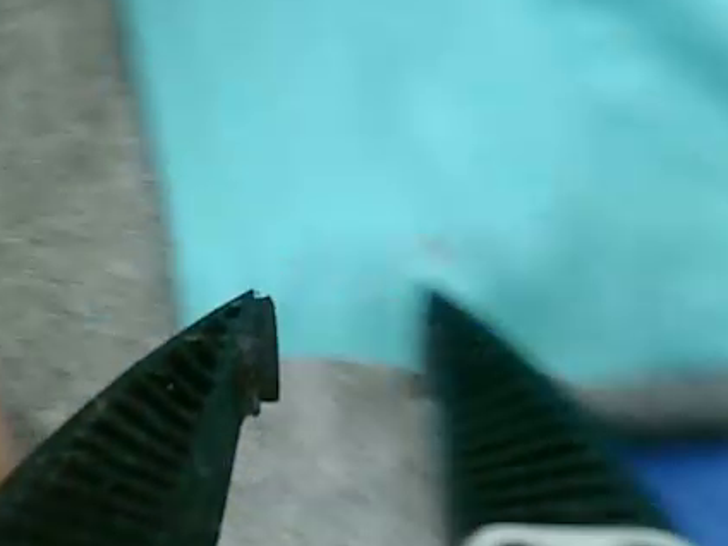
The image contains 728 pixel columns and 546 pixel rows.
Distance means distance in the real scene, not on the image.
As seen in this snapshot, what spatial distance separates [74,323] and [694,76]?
0.152 m

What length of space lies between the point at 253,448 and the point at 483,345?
0.359ft

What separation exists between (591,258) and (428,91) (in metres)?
0.057

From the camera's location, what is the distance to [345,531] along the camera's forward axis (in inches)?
9.02

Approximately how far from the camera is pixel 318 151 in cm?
17.0

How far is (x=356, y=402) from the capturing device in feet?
0.676

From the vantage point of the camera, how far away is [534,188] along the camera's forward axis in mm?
176

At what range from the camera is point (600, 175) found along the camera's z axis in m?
0.175

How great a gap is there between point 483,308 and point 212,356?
0.091 metres

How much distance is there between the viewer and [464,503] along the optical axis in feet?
0.296

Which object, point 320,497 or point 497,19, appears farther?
point 320,497

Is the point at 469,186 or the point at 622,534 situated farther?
the point at 469,186

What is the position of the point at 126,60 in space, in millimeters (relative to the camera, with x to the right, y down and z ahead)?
(-50, -44, 158)

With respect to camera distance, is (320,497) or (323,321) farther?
(320,497)

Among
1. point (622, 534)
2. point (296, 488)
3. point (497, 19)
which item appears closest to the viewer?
point (622, 534)

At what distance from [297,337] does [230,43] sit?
75 mm

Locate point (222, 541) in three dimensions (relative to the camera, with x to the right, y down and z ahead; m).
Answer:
(-0.041, 0.077, 0.230)

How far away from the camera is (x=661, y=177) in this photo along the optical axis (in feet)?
0.576

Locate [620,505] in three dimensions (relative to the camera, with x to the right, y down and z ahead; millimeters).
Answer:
(28, 25, 90)

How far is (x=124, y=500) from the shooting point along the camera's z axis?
0.294 ft

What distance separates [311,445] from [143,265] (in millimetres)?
68

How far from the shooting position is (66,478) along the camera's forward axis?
0.091 metres

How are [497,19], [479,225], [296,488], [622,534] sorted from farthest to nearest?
[296,488] > [479,225] > [497,19] > [622,534]
